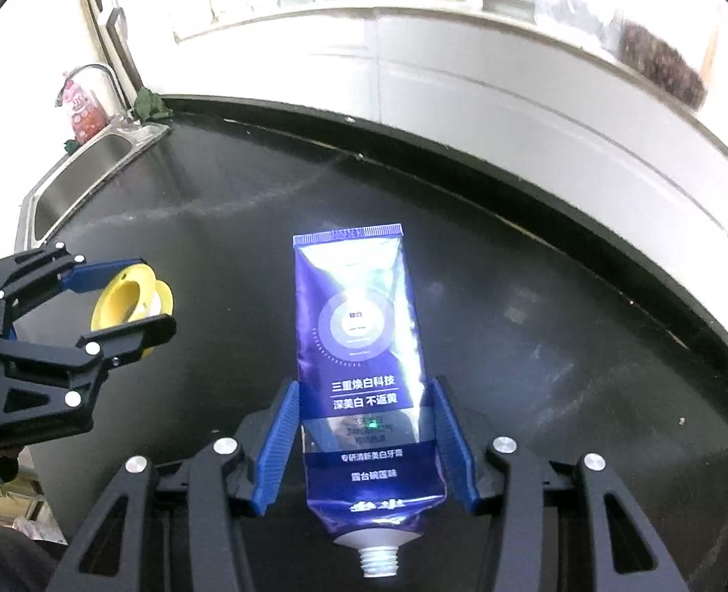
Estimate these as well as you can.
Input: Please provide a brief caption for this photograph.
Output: Robotic grippers handling household items
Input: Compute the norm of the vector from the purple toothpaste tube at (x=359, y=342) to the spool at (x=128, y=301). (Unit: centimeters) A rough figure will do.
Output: 14
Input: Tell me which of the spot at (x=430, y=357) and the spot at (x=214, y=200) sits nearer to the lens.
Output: spot at (x=430, y=357)
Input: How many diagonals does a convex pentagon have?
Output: A convex pentagon has five diagonals.
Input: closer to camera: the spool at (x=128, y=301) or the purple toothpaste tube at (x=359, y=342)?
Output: purple toothpaste tube
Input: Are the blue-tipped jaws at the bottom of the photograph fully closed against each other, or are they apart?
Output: Apart, with an object between them
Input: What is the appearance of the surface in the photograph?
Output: A dark, smooth countertop
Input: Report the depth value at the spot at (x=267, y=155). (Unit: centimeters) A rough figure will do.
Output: 35
